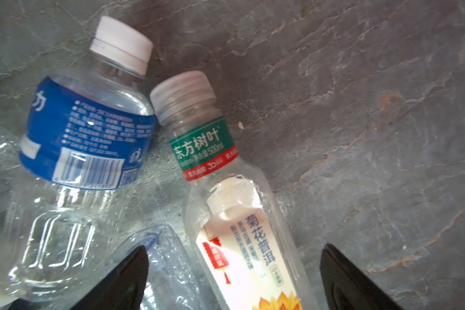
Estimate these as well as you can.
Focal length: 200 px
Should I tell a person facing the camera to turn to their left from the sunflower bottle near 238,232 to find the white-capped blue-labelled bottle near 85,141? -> no
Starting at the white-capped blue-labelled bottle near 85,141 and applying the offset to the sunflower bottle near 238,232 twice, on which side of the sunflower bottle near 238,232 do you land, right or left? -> right
